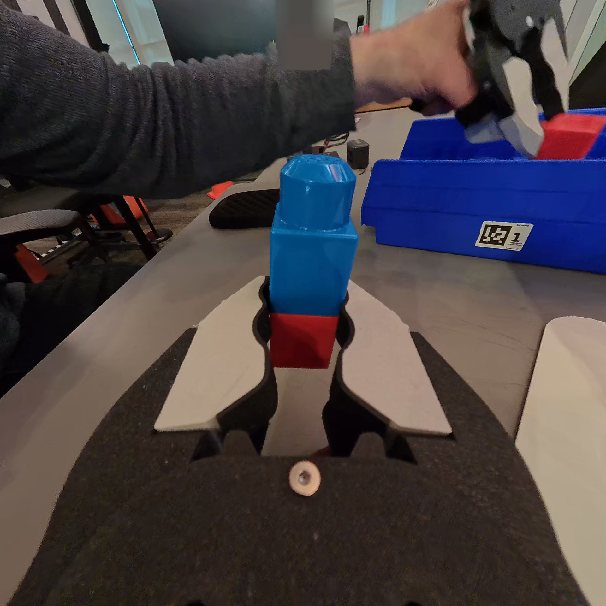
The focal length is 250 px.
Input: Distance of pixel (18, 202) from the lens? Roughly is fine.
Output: 137 cm
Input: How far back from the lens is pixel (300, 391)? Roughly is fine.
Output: 19 cm
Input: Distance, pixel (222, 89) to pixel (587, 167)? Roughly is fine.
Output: 34 cm
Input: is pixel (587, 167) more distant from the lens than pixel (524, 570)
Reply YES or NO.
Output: YES
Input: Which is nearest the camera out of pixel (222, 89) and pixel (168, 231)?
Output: pixel (222, 89)
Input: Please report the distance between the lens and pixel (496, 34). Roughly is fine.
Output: 20 cm
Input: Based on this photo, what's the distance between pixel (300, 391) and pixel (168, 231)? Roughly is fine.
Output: 237 cm
